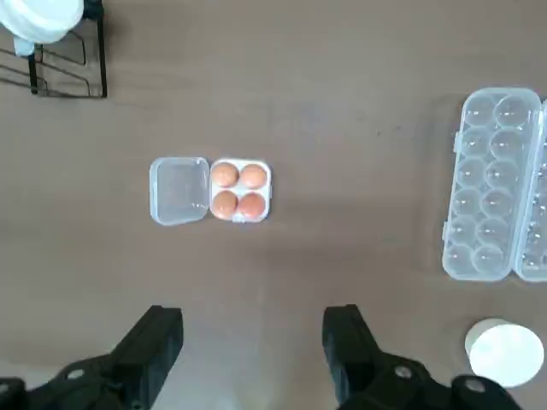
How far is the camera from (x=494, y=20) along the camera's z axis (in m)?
0.502

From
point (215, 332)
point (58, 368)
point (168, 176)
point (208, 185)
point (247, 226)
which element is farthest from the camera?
point (58, 368)

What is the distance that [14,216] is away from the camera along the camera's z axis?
635 millimetres

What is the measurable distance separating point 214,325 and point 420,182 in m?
0.463

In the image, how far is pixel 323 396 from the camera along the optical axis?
651 millimetres

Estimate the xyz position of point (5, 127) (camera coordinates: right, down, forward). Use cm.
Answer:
(-49.6, -14.8, 60.1)

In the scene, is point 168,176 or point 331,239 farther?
point 331,239

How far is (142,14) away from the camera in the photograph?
545 millimetres

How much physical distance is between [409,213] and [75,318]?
0.680 m

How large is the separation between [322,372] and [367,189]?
0.367 meters

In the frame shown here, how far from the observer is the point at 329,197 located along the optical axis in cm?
57.7

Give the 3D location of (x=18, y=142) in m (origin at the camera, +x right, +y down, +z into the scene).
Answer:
(-0.476, -0.123, 0.605)

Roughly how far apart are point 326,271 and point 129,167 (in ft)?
1.327

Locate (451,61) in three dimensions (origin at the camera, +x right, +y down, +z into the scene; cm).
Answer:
(27.8, -23.2, 51.8)

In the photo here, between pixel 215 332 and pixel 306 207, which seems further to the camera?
pixel 215 332

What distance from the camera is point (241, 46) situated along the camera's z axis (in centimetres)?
54.1

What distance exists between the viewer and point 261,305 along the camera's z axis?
0.625 metres

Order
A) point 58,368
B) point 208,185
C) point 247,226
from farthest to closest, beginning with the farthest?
point 58,368
point 247,226
point 208,185

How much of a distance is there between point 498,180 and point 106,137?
2.203 feet

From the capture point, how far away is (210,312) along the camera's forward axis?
637mm

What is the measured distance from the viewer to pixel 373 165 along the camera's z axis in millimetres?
560

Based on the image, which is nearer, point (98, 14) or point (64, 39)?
point (98, 14)

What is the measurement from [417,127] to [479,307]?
342 mm
